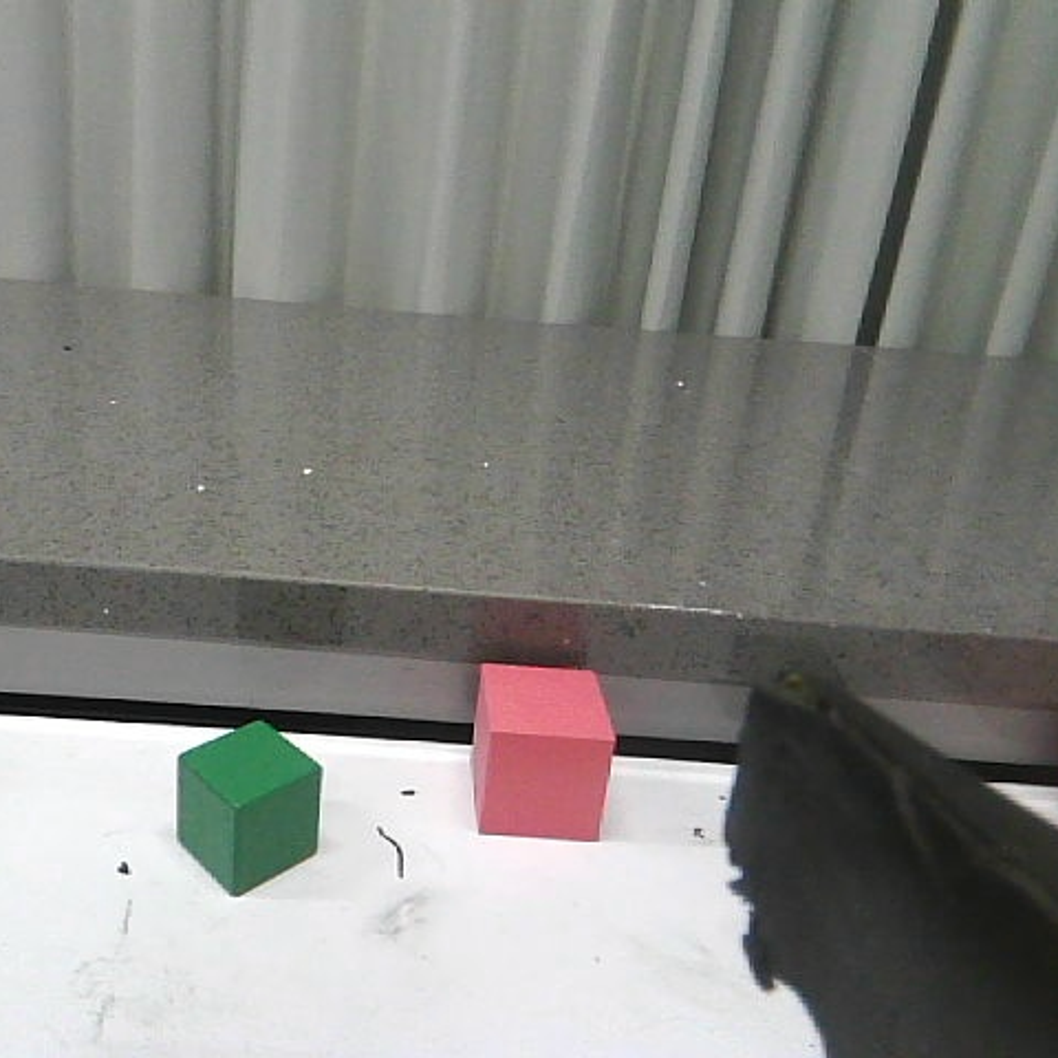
Operator: Is the pink cube at (543, 739)'s width under 12 centimeters? Yes or no?
Robot: yes
Operator: Let me know whether the green cube at (250, 787) exceeds 3 centimeters in width. Yes or no?
Robot: yes
